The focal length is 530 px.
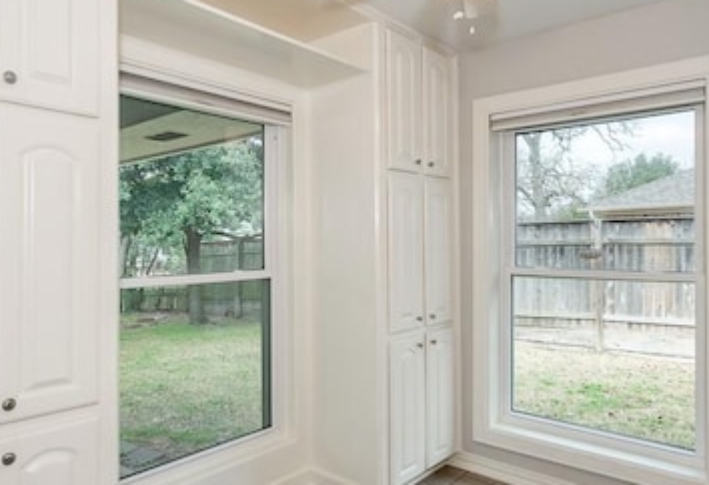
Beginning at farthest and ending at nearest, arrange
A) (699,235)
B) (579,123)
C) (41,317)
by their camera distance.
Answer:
(579,123) > (699,235) > (41,317)

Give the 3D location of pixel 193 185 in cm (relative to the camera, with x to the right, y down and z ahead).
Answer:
(-71, -26, 252)

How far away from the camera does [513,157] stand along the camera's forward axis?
2.92 metres

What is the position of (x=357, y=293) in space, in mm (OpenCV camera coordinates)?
(35, 250, 2600)

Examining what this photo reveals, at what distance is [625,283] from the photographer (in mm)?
2491

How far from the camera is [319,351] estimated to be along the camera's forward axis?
2824 mm

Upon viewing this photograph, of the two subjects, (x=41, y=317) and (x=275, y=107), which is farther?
(x=275, y=107)

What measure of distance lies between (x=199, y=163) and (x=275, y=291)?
74 centimetres

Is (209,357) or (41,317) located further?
(209,357)

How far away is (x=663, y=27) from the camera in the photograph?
2.22 m

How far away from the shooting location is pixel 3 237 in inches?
59.6

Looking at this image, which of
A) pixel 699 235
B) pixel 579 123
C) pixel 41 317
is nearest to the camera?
pixel 41 317

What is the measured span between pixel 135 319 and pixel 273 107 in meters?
1.17

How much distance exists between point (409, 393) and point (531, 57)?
1.87 metres

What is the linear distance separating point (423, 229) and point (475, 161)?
0.52 meters

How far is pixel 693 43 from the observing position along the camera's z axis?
2132 mm

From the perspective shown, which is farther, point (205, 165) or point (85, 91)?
point (205, 165)

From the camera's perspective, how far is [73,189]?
162 centimetres

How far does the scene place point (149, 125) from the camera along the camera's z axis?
2.39 metres

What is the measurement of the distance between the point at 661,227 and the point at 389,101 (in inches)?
57.3

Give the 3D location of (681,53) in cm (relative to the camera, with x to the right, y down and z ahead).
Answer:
(146, -84, 217)

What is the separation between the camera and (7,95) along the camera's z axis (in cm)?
152

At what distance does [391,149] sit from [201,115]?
0.89 m
